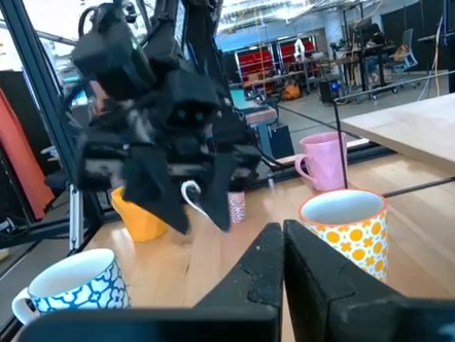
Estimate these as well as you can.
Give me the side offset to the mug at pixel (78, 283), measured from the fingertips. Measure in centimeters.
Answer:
Left: 17.0 cm.
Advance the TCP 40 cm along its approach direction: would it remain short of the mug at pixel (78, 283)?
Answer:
No.
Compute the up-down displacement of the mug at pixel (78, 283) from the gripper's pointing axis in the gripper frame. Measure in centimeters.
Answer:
Down: 14.4 cm.
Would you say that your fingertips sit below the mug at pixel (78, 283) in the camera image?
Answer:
No.
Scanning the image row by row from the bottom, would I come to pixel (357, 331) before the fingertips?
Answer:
Yes.
